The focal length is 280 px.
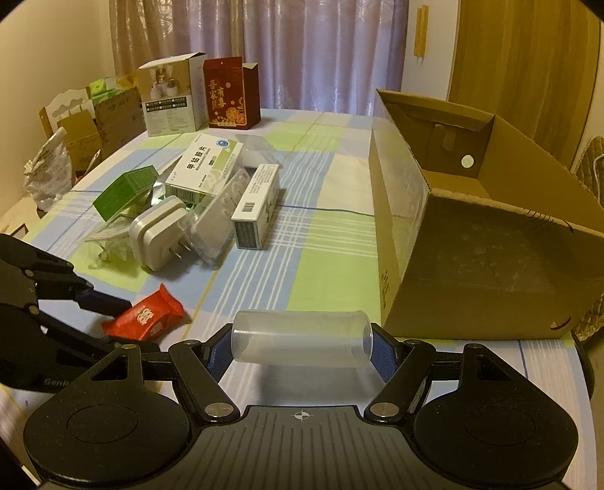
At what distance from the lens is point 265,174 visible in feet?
1.094

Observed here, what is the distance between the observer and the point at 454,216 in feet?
0.437

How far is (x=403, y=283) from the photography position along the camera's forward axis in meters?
0.173

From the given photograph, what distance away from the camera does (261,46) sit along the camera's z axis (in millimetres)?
1181

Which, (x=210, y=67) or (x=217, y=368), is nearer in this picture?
(x=217, y=368)

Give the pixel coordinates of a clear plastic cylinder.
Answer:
(301, 342)

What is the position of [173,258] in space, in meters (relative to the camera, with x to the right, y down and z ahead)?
(-0.134, -0.004, 0.276)

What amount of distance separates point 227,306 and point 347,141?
16.53 inches

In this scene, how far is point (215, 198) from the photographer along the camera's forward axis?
0.961 feet

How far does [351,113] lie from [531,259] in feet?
4.958

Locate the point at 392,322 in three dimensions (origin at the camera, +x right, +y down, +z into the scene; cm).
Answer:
(6.8, 4.5, 20.3)

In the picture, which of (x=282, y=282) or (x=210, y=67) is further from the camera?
(x=210, y=67)

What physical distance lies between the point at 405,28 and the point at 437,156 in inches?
46.14

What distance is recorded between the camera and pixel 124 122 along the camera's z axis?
3.429ft

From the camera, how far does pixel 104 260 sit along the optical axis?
0.896 feet

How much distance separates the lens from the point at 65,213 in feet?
1.169

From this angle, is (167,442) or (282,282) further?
(282,282)

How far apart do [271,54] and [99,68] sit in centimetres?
123.9
